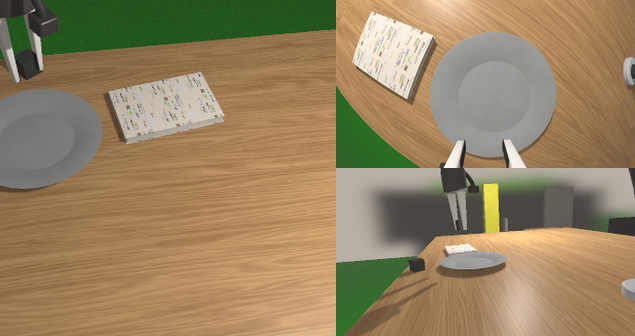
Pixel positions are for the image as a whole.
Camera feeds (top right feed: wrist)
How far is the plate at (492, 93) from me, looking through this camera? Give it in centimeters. Looks like 23.2 centimeters.
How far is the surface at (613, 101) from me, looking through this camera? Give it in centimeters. Looks like 26.1 centimeters.
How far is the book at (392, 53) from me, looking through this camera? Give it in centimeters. Looks like 20.4 centimeters.
